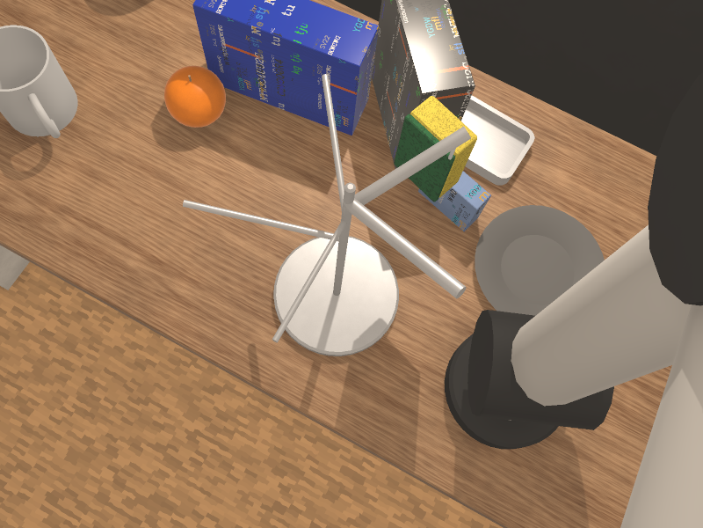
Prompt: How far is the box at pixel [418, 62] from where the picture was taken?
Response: 27.6 inches

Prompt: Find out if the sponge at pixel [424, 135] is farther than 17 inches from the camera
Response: yes

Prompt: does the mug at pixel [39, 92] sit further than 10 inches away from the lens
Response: yes

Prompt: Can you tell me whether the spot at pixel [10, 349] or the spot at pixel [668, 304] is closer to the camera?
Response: the spot at pixel [668, 304]

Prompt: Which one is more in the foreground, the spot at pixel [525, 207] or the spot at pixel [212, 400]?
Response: the spot at pixel [525, 207]

